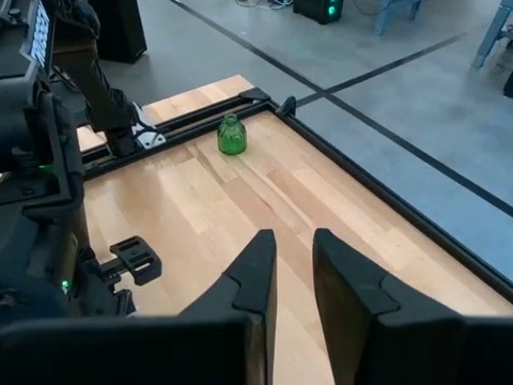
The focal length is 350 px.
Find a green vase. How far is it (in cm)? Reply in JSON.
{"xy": [231, 128], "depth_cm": 74.0}
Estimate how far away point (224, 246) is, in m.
0.60
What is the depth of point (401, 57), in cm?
303.5
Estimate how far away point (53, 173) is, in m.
0.22
